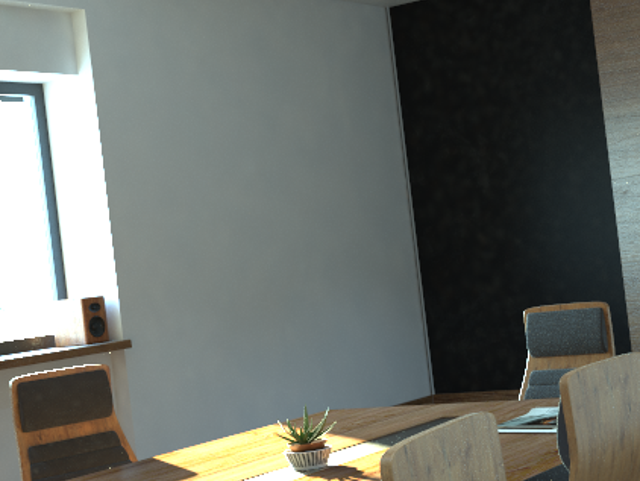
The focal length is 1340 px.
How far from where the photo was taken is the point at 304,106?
11382 millimetres

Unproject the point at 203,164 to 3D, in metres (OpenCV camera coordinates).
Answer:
(-0.86, -0.57, 10.35)

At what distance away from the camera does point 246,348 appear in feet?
34.4

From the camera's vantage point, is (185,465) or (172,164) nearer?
(185,465)

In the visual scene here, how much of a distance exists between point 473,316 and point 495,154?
149 centimetres

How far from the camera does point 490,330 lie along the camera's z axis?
1202 centimetres

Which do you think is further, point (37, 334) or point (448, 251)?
point (448, 251)

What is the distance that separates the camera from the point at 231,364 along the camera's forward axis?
10350 millimetres

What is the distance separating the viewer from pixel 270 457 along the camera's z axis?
4403 millimetres

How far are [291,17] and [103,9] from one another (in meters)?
2.12

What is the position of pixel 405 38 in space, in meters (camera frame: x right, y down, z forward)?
(0.79, -1.86, 12.40)

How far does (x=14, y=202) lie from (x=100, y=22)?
139 centimetres

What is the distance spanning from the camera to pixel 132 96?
9.84 metres

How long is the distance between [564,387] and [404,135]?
9934 millimetres

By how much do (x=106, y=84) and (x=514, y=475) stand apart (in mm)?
6754

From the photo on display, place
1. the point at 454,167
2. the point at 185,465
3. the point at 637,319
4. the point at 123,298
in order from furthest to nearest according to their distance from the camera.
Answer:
the point at 454,167
the point at 637,319
the point at 123,298
the point at 185,465

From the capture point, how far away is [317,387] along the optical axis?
11130 millimetres

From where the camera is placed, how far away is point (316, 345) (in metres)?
11.2

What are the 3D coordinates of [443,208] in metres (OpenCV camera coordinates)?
(1.13, -0.29, 12.25)

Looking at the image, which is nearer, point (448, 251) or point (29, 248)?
point (29, 248)

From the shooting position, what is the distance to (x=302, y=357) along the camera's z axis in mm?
11021

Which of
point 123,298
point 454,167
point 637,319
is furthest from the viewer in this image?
point 454,167

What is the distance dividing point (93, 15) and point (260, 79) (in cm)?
175
